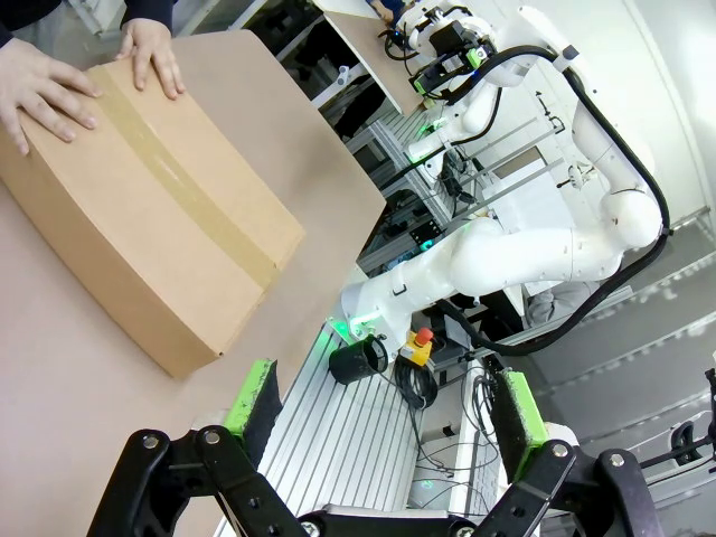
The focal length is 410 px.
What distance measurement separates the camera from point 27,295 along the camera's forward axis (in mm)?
354

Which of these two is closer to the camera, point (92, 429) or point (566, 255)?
point (92, 429)

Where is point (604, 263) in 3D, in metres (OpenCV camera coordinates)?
(0.384, -0.021, 0.526)

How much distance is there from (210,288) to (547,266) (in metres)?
0.475

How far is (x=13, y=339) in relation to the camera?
0.319 meters

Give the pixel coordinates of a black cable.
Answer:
[640, 163]

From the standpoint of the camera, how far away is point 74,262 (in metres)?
0.396

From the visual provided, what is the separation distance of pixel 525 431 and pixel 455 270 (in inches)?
20.93

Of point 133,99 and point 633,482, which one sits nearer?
point 633,482

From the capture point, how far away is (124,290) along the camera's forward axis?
39.9 centimetres

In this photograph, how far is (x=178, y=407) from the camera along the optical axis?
452mm

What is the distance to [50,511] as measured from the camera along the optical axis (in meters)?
0.257

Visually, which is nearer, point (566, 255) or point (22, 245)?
point (22, 245)

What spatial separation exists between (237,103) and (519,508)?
0.871m

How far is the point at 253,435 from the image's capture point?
11.4 cm

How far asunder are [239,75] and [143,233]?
597mm

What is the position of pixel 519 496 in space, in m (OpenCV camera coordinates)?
(0.040, 0.051, 0.079)

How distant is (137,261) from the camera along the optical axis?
0.384m
